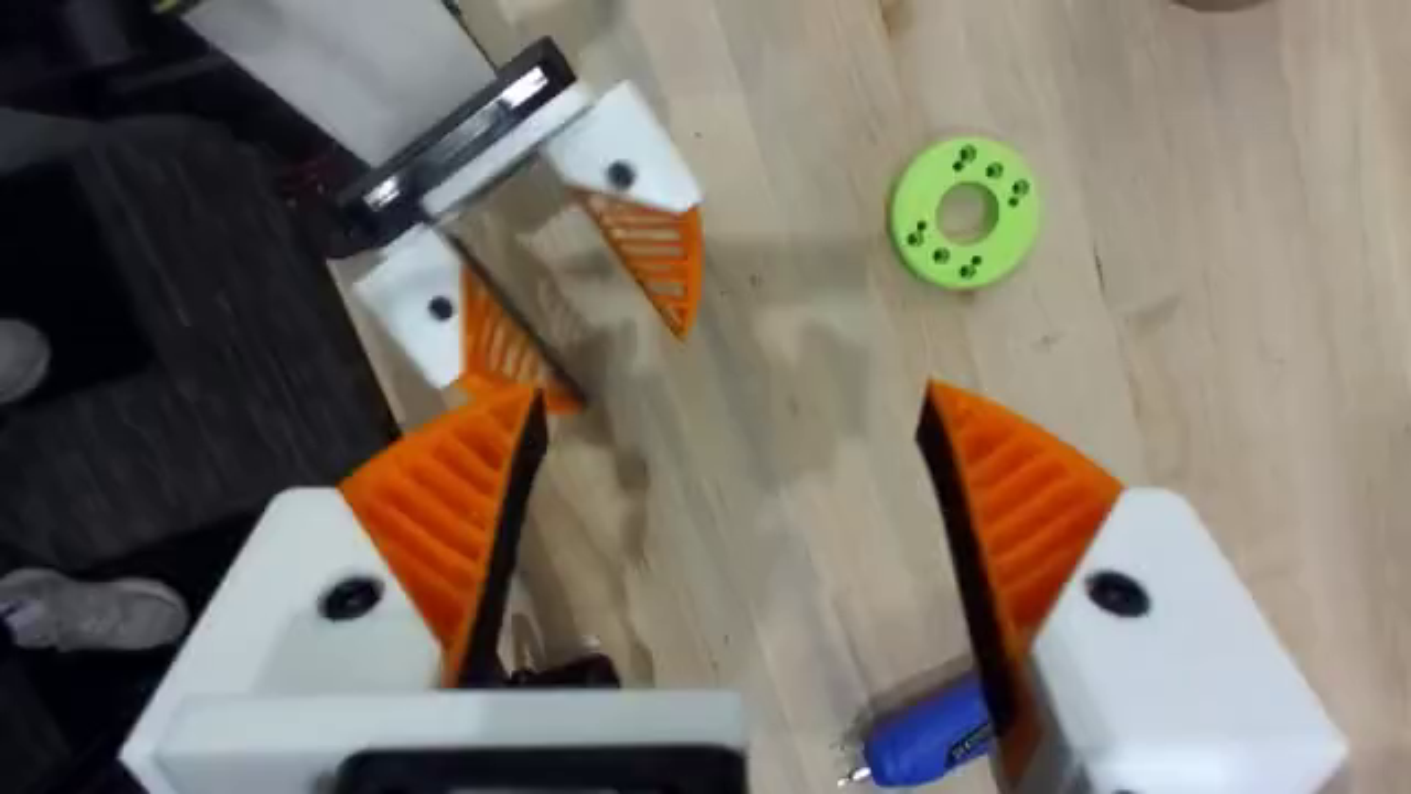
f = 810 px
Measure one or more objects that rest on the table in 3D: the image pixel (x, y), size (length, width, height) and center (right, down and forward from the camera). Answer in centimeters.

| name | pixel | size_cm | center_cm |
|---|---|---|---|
| green plastic ring | [1006, 177] | [8.7, 8.7, 2.1] | [15.5, -11.1, 48.7] |

